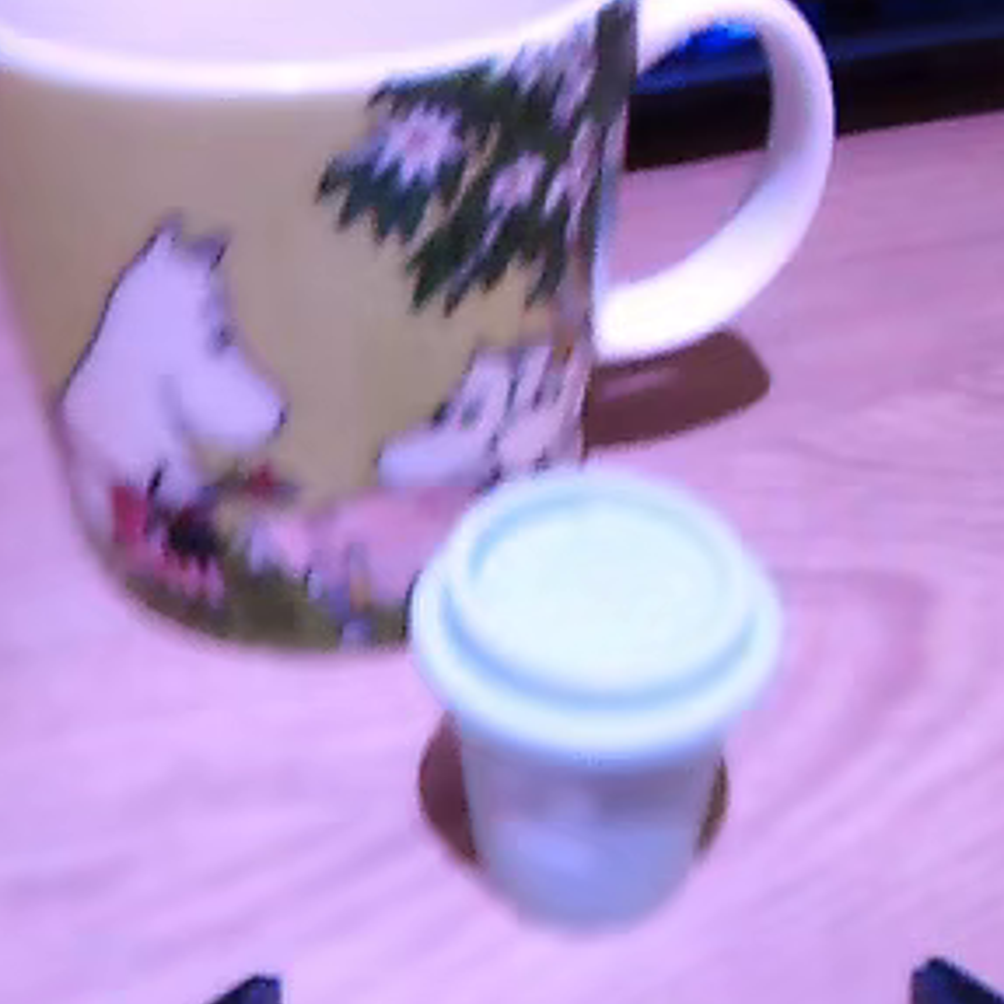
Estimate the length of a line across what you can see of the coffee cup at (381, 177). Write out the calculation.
Real span ~ 10.2 cm
Opposite edges: (11, 316), (801, 21)
Span in pixels = sqrt((801 - 11)**2 + (316 - 21)**2) = 843 px
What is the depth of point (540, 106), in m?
0.161
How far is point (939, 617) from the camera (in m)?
0.212
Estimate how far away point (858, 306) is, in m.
0.271
